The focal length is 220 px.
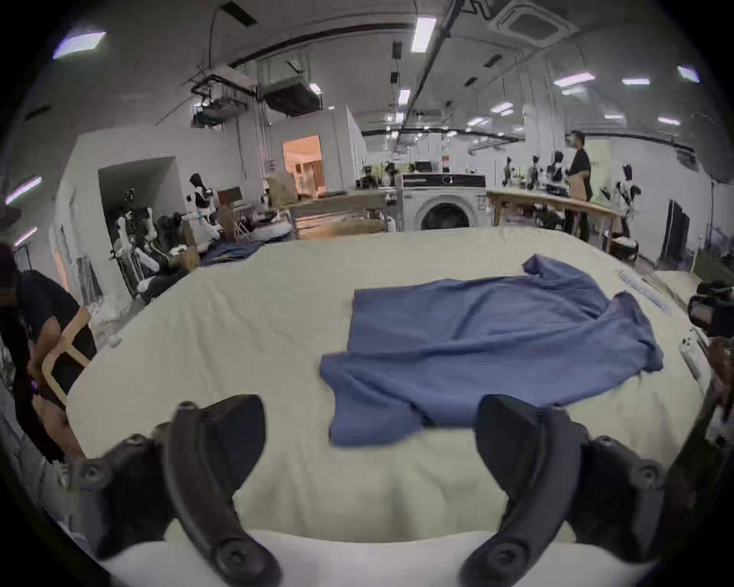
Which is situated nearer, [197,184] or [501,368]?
[501,368]

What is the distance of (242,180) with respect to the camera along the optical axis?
4785mm

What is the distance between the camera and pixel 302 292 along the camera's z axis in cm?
52.0

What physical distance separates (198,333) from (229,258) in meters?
0.56

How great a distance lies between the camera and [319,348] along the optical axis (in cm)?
33.8

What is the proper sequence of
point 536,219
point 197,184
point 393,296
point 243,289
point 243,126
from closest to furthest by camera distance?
point 393,296, point 243,289, point 197,184, point 536,219, point 243,126

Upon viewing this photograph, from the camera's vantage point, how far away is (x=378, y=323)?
372 mm

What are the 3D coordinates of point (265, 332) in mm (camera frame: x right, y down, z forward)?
(-196, 73, 383)

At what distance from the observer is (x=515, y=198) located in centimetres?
118.7

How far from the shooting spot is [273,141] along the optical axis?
4.82 meters

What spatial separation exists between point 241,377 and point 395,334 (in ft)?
0.84

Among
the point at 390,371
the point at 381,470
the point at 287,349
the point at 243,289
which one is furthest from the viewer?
the point at 243,289

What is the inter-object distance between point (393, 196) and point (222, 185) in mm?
5076

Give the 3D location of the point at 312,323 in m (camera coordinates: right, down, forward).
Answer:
(-0.104, 0.055, 0.401)

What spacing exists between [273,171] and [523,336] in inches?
266.84

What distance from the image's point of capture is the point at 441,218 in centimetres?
137.8

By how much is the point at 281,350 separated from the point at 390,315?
19.9cm

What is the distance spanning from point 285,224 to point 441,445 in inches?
159.00

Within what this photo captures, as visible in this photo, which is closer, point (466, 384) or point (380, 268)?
point (466, 384)

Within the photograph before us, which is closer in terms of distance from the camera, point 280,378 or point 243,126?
point 280,378

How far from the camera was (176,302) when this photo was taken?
1.769 feet

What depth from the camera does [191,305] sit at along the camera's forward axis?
1.655ft

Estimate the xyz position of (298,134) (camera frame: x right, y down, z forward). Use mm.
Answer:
(-1916, -4455, 4808)
